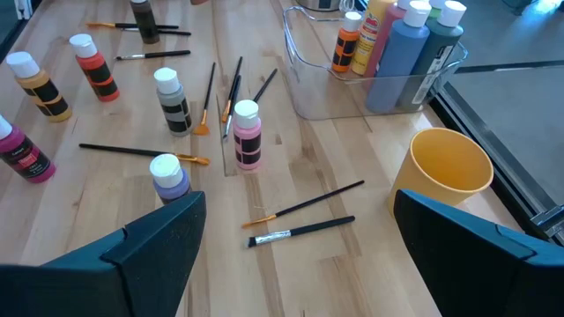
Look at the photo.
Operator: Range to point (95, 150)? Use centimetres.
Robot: 39.4 cm
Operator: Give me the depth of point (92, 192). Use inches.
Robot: 13.9 in
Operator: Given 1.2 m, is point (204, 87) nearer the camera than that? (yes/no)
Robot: yes
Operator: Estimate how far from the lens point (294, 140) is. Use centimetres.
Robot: 42.7 cm
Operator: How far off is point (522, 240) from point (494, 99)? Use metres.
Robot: 2.311 m
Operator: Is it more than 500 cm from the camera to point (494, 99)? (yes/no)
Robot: no
